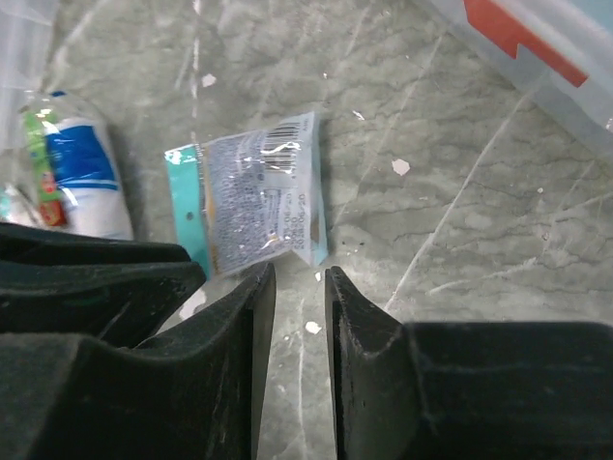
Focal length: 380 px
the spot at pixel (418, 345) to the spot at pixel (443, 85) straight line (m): 0.14
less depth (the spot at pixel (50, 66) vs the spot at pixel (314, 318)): spot at pixel (314, 318)
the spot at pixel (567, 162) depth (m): 0.14
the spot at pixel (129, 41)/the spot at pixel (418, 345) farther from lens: spot at pixel (129, 41)
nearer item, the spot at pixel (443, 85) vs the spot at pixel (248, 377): spot at pixel (248, 377)
